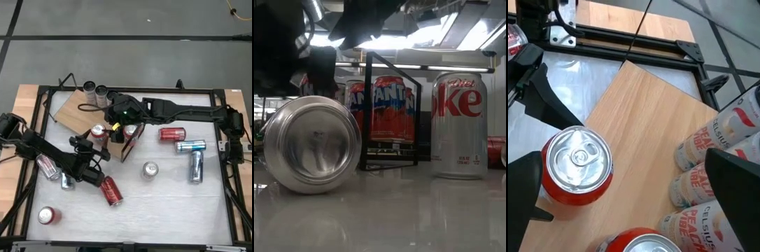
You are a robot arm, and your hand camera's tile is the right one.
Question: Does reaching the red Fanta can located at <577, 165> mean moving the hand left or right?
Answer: Left

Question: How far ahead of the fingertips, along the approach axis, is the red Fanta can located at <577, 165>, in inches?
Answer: 2.3 inches

